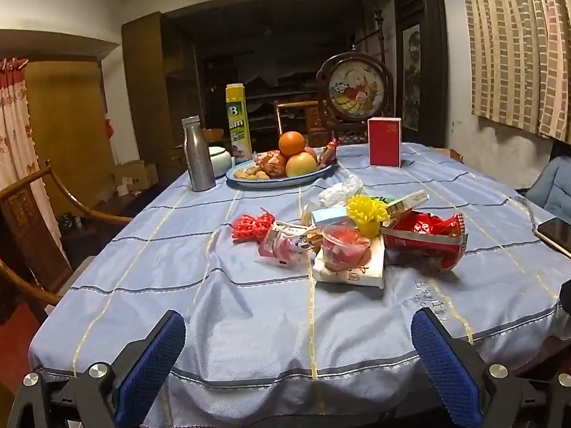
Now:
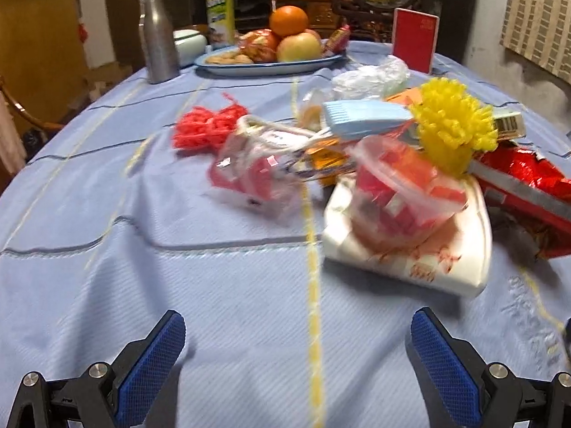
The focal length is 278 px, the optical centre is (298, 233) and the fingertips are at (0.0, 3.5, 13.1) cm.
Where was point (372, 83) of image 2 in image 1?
[339, 194]
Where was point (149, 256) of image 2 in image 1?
[233, 287]
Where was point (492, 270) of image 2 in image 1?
[406, 278]
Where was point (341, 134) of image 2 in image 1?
[319, 230]
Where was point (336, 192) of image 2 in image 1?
[319, 253]
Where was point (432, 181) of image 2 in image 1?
[356, 239]
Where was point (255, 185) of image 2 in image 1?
[282, 254]
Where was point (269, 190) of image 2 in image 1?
[289, 255]
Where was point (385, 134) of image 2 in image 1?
[339, 223]
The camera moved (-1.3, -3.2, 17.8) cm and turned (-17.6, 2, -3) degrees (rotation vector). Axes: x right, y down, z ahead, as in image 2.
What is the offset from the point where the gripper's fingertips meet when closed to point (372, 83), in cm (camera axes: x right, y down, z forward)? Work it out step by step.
In image 1: (339, 194)
Lens distortion: too large to triangulate
Depth by eye ≈ 21.0 cm
Right of the camera ≈ 6.4 cm
Down from the camera ≈ -13.0 cm
From the fingertips = (right, down, depth) - fingertips = (6.4, -13.0, 21.0) - (0.0, 3.5, 13.1) = (6.4, -16.5, 7.9) cm
Would closing now pinch that exact spot? no
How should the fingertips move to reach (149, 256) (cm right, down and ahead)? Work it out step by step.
In image 1: (233, 287)
Lens distortion: too large to triangulate
Depth by eye ≈ 14.9 cm
Right of the camera ≈ -9.0 cm
Down from the camera ≈ 1.4 cm
From the fingertips = (right, down, depth) - fingertips = (-9.0, 1.4, 14.9) - (0.0, 3.5, 13.1) = (-9.0, -2.1, 1.8) cm
Would closing now pinch that exact spot? no
